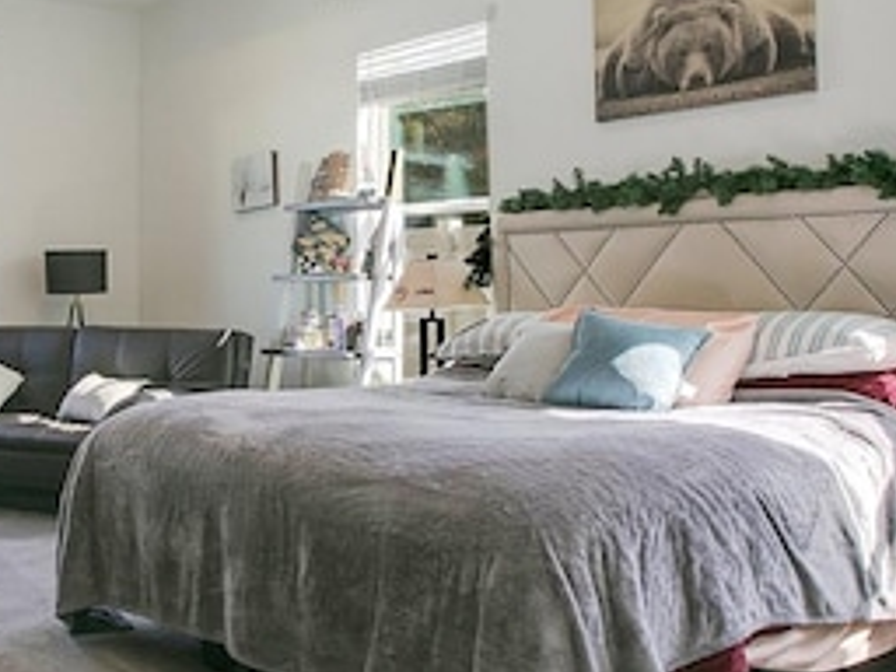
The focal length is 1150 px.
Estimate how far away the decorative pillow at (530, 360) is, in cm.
380.5
